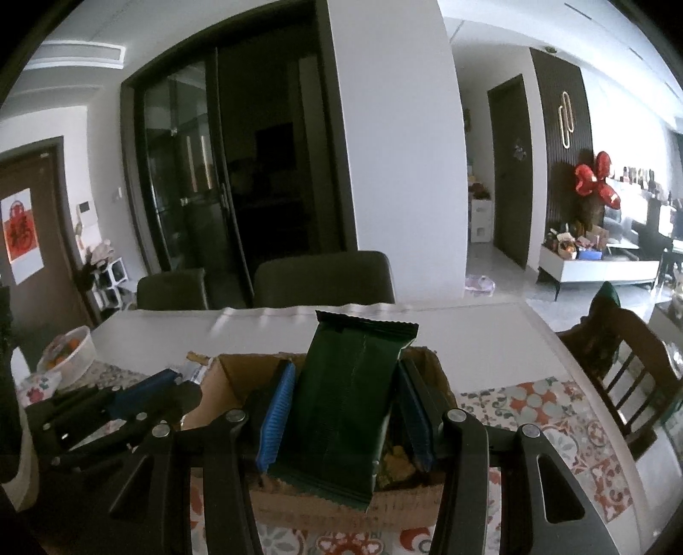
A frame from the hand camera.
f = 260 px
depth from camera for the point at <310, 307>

65.4 centimetres

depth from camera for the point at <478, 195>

304.9 centimetres

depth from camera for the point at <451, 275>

138.6 centimetres

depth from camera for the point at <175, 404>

11.5 centimetres

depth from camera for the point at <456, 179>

114.6 centimetres

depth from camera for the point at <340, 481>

9.0 centimetres

